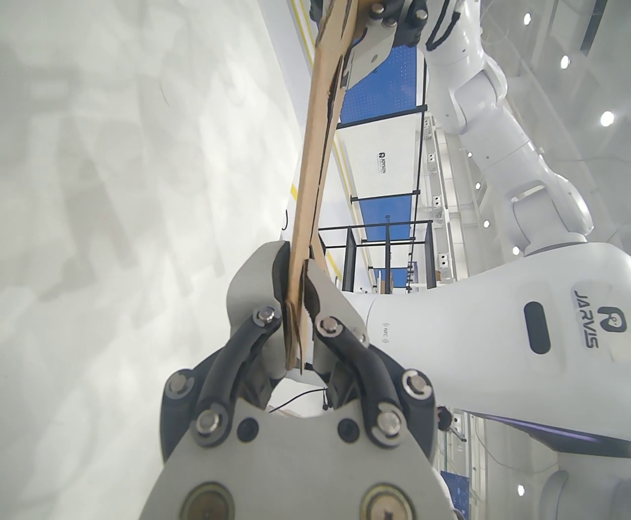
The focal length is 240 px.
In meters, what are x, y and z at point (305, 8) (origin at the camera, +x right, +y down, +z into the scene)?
(0.046, -2.587, 2.208)

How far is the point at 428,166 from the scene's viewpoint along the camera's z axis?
16.139 ft

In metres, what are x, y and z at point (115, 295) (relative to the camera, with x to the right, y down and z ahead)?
(-0.151, 0.025, 0.186)

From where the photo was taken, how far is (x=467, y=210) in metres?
4.91

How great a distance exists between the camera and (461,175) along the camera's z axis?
4.92 meters

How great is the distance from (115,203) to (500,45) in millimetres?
6789

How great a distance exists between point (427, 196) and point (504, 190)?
5.18 meters

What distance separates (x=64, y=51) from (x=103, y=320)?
0.650 ft

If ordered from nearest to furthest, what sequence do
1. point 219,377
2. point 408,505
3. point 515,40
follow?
point 408,505
point 219,377
point 515,40

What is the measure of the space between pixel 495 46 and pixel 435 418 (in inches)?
271.50

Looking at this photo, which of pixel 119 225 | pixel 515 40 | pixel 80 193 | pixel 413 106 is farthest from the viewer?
pixel 515 40

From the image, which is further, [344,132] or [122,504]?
[344,132]

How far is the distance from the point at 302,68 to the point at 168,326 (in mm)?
2909

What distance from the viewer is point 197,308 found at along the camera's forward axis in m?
0.27

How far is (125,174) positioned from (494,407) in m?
0.53

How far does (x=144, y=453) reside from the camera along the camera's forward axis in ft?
0.65

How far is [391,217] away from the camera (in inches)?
151.12

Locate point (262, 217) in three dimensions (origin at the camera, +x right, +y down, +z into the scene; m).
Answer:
(-0.070, -0.084, 0.424)

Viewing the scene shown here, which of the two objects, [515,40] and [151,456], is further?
[515,40]

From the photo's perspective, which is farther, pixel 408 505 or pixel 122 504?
pixel 122 504

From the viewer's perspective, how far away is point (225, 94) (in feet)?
1.05

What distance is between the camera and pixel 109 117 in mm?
179

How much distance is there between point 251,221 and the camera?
38.8cm
